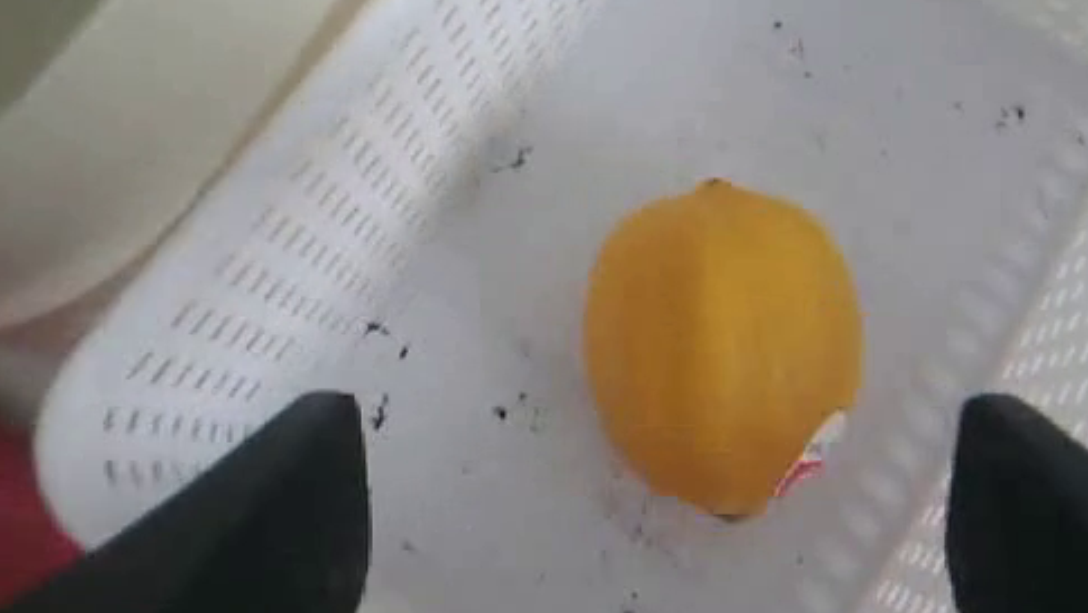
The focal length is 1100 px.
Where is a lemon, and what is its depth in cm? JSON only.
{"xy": [721, 308], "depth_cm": 21.4}
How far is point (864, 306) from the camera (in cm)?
25.8
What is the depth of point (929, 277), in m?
0.261
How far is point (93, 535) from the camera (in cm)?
16.0
